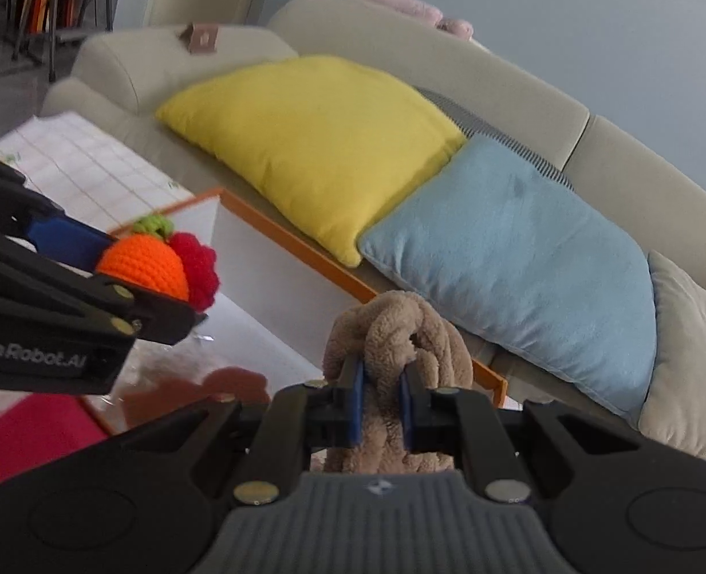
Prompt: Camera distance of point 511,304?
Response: around 0.467 m

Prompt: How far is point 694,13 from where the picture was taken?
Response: around 0.739 m

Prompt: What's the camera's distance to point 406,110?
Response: around 0.690 m

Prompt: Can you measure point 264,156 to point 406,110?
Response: around 0.287 m

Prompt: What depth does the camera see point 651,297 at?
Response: around 0.546 m

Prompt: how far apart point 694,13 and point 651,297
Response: around 0.961 m

